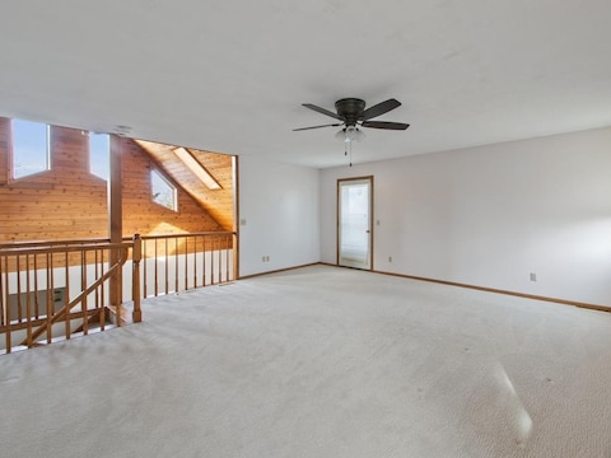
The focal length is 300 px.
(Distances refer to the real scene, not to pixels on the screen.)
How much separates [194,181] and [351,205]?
3.75 metres

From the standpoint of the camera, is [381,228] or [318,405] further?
[381,228]

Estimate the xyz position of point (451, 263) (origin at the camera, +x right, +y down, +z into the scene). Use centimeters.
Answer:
(244, 58, 477)

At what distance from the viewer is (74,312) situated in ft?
15.1

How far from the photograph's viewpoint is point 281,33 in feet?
5.82

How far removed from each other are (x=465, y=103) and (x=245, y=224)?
4190 mm

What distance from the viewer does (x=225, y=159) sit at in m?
6.10

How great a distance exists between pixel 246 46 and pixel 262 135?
7.27 feet

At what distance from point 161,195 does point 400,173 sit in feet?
18.5

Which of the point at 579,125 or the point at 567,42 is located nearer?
the point at 567,42

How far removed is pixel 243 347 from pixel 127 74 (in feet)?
7.91

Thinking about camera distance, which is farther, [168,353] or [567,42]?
[168,353]

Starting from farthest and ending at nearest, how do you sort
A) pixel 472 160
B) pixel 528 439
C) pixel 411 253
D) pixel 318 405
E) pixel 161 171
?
pixel 161 171
pixel 411 253
pixel 472 160
pixel 318 405
pixel 528 439

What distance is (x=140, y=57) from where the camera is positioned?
7.14ft

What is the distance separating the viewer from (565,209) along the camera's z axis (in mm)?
3545

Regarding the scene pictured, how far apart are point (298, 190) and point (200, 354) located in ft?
14.4

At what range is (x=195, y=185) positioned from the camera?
7.53 m

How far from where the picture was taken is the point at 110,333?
11.0 feet

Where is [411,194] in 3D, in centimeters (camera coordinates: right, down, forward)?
(196, -64, 528)

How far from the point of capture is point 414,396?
6.53 feet

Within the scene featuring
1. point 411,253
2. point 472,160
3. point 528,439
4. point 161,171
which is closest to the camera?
point 528,439

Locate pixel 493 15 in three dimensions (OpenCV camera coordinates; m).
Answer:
(1.00, -1.14, 1.46)

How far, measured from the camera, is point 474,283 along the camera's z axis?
449 cm
